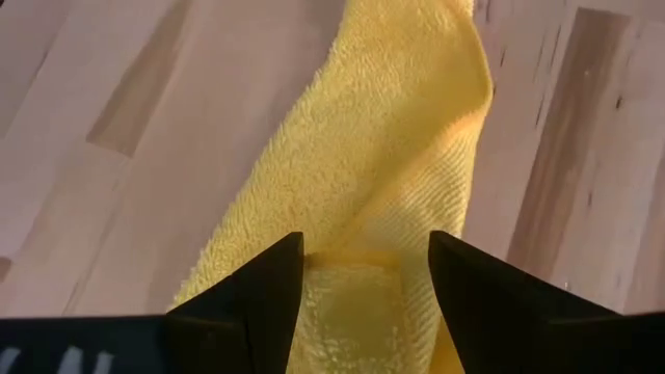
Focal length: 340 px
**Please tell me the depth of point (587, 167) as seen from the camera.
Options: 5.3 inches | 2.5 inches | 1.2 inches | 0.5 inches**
5.3 inches

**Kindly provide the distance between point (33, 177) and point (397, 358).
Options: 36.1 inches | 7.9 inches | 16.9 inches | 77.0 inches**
7.9 inches

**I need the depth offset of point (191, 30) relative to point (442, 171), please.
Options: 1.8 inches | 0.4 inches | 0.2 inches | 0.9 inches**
1.8 inches

